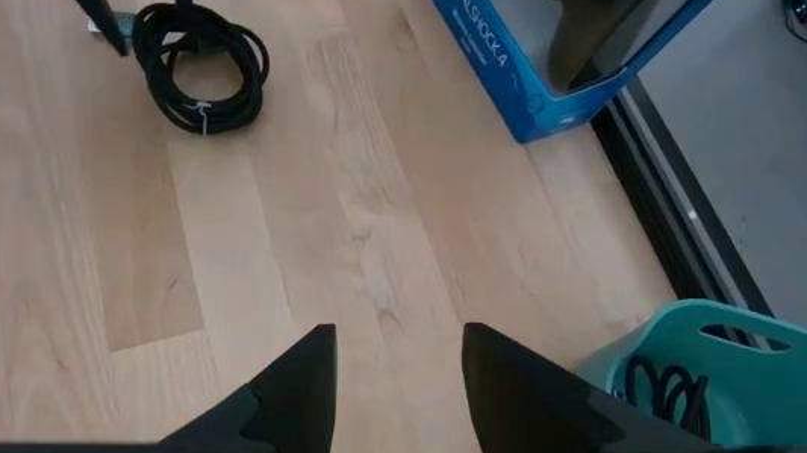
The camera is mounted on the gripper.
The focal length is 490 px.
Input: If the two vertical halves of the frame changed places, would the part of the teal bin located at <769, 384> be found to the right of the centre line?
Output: no
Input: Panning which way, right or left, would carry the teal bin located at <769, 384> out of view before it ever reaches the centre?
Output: left
